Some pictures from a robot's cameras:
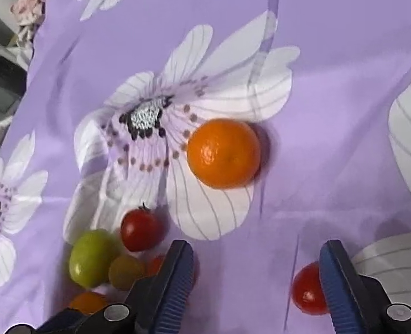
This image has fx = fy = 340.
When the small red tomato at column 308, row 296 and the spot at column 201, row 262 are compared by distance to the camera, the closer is the small red tomato at column 308, row 296.
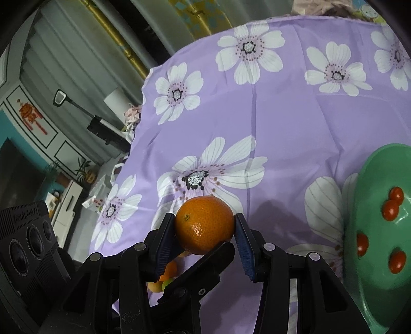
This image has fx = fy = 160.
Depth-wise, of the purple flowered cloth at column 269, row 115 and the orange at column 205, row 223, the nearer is the orange.
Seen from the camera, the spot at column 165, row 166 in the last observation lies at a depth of 388 mm.
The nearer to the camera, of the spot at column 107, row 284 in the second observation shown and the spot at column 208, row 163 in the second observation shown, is the spot at column 107, row 284 in the second observation shown.
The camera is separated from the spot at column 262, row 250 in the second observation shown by 74 mm.
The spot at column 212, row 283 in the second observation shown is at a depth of 78 mm.
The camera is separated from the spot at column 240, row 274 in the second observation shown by 172 mm.
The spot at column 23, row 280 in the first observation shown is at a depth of 304 mm.
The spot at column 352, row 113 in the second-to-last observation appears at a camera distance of 182 mm.
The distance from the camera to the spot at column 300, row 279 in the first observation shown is 149 mm.
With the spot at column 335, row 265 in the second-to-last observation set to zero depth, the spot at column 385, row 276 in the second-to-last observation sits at 46 mm.
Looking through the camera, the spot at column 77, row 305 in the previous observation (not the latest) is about 205 mm away.
